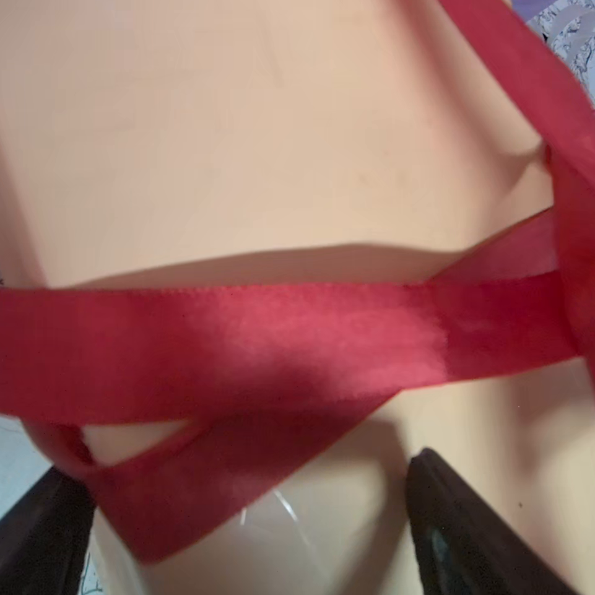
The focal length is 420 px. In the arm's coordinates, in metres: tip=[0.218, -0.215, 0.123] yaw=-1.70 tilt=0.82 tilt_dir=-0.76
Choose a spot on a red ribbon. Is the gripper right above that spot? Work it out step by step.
Red ribbon: pixel (193, 335)
Spot straight below the gripper: (253, 470)
Error right in the picture ≈ -0.025 m
Error up in the picture ≈ 0.030 m
Picture right, in the arm's axes = (cos(yaw), sin(yaw)) = (cos(-1.70), sin(-1.70)) = (-0.129, -0.992)
Picture up, in the arm's axes = (-sin(yaw), cos(yaw)) = (0.992, -0.129)
Move = error right × picture right + error up × picture up = -0.025 × (-0.129, -0.992) + 0.030 × (0.992, -0.129) = (0.033, 0.021) m
Goal = tip + move = (0.218, -0.215) + (0.033, 0.021) = (0.251, -0.194) m
Distance to move = √(0.033² + 0.021²) = 0.039 m
Lined up (within 0.02 m)? 0.039 ≥ 0.02, so no
